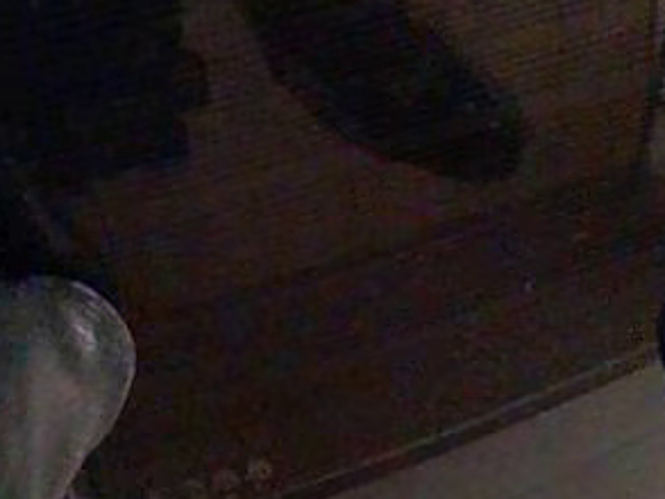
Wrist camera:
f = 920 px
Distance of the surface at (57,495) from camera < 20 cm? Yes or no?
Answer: yes
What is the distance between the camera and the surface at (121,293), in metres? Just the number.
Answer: 0.118
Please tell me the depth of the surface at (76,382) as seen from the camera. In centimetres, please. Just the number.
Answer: 8.4
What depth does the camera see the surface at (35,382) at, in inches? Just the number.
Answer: 3.0
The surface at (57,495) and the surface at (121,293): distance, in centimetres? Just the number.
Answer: 4.2
